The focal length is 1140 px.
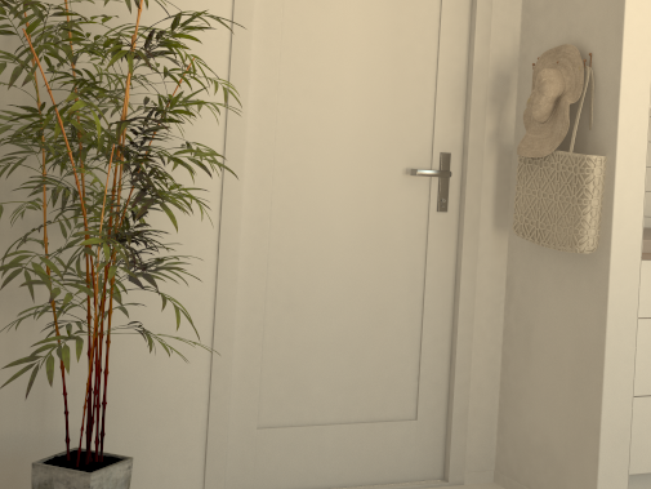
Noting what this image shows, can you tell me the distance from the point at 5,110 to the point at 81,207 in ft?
1.82

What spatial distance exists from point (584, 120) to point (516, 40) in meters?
0.52

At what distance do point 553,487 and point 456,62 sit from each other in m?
1.48

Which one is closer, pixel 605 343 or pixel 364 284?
pixel 605 343

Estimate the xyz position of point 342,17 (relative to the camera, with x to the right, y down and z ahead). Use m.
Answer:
(0.06, -0.77, 3.82)

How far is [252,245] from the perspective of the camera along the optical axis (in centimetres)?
378

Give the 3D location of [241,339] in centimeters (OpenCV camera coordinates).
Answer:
(-27, 31, 380)

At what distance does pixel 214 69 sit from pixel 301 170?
0.46 meters

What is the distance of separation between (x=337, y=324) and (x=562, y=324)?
76 centimetres

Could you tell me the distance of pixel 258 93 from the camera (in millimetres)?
3731

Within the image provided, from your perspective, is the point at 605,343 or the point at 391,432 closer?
the point at 605,343

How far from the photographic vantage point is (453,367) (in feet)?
13.4

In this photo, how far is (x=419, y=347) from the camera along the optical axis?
4.06 meters

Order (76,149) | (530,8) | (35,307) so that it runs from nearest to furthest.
(35,307)
(76,149)
(530,8)

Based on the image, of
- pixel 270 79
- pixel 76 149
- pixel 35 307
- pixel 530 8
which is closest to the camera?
pixel 35 307

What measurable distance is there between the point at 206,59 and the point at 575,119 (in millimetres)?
1223

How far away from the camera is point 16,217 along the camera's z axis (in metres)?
3.46

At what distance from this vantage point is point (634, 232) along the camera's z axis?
11.8 feet

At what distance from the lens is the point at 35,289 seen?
350cm

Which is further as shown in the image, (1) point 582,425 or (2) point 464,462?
(2) point 464,462

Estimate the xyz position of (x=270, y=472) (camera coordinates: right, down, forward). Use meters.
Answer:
(-0.18, 0.75, 3.88)

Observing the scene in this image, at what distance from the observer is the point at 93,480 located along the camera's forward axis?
315 cm

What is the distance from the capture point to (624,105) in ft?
11.6
